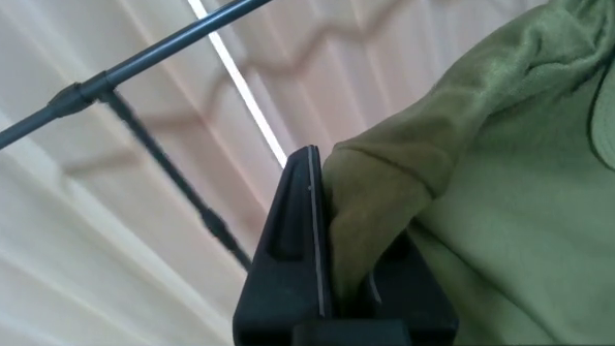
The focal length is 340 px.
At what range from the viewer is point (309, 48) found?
0.692 m

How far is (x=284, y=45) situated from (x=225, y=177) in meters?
0.337

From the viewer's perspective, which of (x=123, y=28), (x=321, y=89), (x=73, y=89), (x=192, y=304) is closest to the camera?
(x=73, y=89)

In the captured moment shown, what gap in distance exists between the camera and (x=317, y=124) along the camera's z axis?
32.07 inches

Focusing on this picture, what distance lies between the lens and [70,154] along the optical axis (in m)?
0.655

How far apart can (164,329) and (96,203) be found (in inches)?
20.37

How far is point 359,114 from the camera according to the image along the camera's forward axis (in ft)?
2.581

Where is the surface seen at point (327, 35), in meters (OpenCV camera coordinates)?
(0.038, -0.271, 0.664)

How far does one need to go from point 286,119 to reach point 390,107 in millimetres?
268

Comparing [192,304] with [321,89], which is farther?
[192,304]

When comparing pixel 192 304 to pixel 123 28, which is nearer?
pixel 123 28

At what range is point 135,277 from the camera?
88.4 centimetres

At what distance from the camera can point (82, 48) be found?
1.835 ft

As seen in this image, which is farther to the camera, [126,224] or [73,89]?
[126,224]

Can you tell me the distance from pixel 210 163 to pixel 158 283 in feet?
1.289

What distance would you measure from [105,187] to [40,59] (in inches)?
10.74

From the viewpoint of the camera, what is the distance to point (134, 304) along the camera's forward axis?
3.039ft

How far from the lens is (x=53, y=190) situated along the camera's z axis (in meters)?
0.688

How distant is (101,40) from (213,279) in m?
0.660

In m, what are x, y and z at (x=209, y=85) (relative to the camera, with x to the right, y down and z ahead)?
(-0.193, -0.174, 0.660)

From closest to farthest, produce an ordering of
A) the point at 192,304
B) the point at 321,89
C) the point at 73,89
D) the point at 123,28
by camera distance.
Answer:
1. the point at 73,89
2. the point at 123,28
3. the point at 321,89
4. the point at 192,304

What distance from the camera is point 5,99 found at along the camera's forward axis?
569 millimetres

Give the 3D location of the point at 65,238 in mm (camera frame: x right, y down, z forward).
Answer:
(-556, 150, 759)
